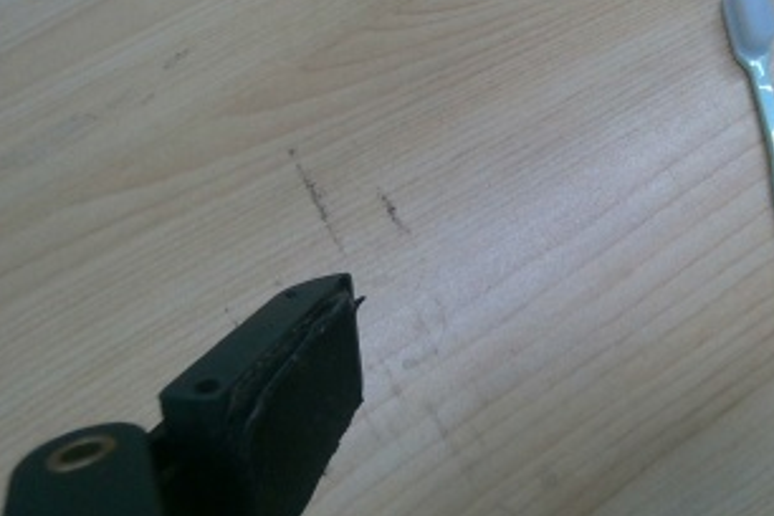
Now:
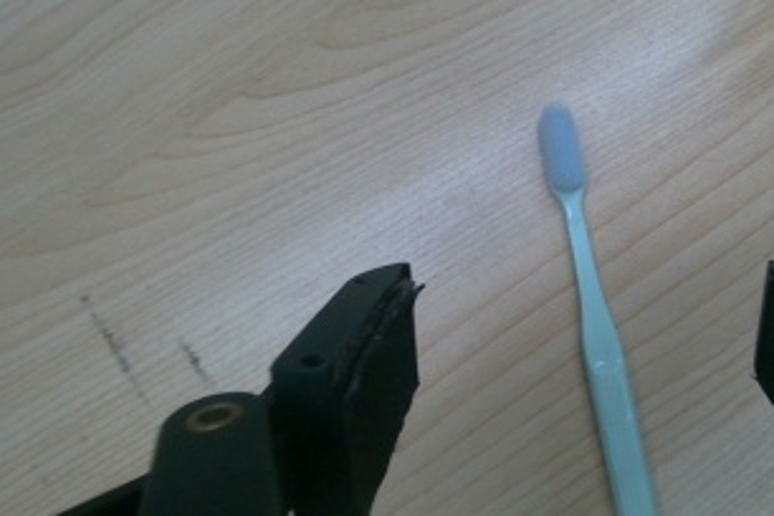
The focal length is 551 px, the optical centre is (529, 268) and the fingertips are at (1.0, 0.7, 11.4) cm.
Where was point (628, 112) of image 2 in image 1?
out of view
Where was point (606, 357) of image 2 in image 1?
out of view
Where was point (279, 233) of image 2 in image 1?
[480, 94]
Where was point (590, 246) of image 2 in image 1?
out of view
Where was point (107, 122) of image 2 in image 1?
[328, 1]
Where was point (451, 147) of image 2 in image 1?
[640, 23]
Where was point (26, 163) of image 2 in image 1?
[253, 34]
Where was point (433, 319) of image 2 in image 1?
[622, 175]
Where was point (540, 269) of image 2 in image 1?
[730, 127]
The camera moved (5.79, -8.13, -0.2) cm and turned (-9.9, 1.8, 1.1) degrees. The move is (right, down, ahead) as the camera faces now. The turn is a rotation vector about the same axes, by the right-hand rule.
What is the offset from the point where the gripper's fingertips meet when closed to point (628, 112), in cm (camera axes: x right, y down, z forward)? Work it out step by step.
Same point in image 1: out of view, so can't triangulate
Depth: about 18.1 cm
Right of the camera = (x - centre x) * depth / focal length = (628 - 529) * 18.1 / 551 = 3.3 cm
Down from the camera = (y - centre y) * depth / focal length = (112 - 268) * 18.1 / 551 = -5.1 cm
From the fingertips = (right, down, depth) - fingertips = (3.3, -5.1, 18.1) - (1.0, 0.7, 11.4) = (2.3, -5.8, 6.7) cm
Between the fingers? no
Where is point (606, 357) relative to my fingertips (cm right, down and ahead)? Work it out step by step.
Same point in image 1: out of view, so can't triangulate
Depth: about 17.6 cm
Right of the camera = (x - centre x) * depth / focal length = (606 - 529) * 17.6 / 551 = 2.5 cm
Down from the camera = (y - centre y) * depth / focal length = (357 - 268) * 17.6 / 551 = 2.8 cm
From the fingertips = (right, down, depth) - fingertips = (2.5, 2.8, 17.6) - (1.0, 0.7, 11.4) = (1.5, 2.1, 6.2) cm
Between the fingers? no
